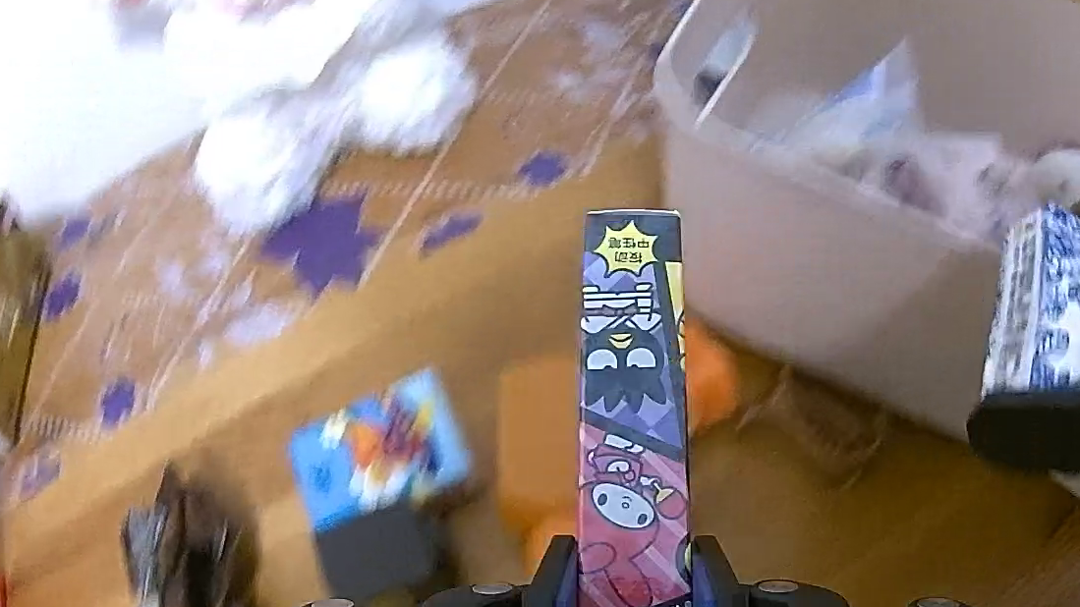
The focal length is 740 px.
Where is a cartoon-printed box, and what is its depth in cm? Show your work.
Location: (635, 593)
Endpoints: (578, 484), (687, 483)
Size in pixels = sqrt((687 - 578)^2 + (484 - 483)^2) = 109 px
Actual size: about 2.0 cm
Depth = focal length * actual size / size in pixels = 740 * 2.0 / 109 = 13.6 cm
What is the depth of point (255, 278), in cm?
33.1
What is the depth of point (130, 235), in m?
0.349
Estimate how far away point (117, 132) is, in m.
0.355
